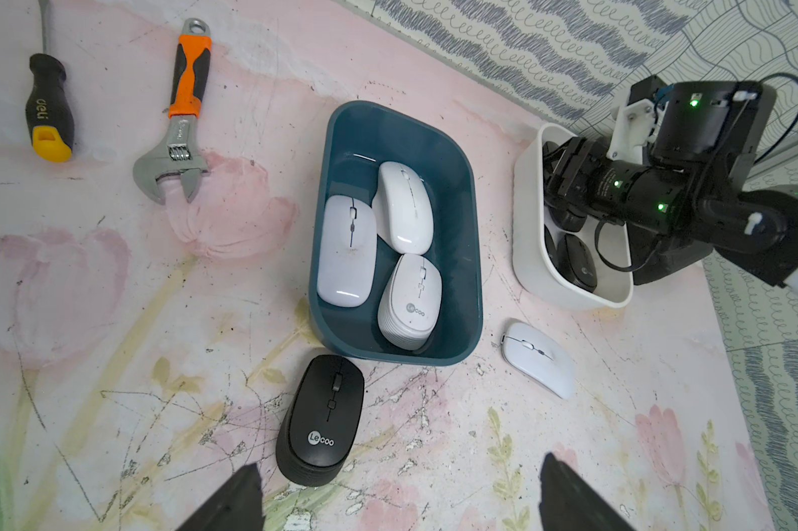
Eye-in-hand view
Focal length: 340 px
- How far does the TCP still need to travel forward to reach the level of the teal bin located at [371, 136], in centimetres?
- about 34.1 centimetres
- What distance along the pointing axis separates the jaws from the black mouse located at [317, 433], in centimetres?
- about 12.7 centimetres
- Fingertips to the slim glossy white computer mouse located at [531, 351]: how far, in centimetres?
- about 33.5 centimetres
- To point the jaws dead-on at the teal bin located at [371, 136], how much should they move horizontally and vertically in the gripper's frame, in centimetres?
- 3.4 centimetres left and 6.4 centimetres up
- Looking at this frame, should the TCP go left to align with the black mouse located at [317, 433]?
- yep
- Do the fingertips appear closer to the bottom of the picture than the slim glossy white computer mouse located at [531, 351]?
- yep
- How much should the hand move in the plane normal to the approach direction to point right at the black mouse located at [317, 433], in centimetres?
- 6.7 centimetres left and 12.3 centimetres down
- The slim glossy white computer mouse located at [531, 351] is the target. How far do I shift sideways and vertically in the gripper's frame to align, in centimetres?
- 15.1 centimetres right and 14.8 centimetres down
